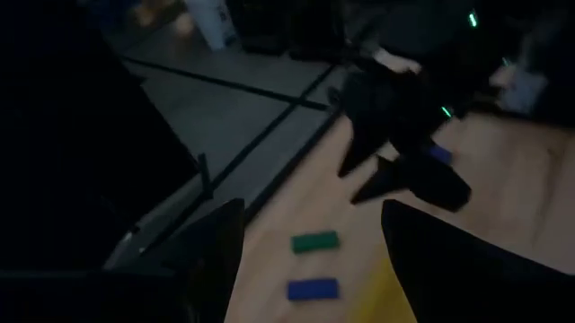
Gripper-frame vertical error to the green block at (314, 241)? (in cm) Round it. It's 22 cm down.
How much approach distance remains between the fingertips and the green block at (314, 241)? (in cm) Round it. Roughly 30 cm ahead of the tips.
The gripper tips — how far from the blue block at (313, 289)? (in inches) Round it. About 14 in from the blue block at (313, 289).
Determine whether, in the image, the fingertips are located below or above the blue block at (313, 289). The fingertips appear above the blue block at (313, 289) in the image.
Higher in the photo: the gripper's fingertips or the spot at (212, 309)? The gripper's fingertips are higher in the photo.
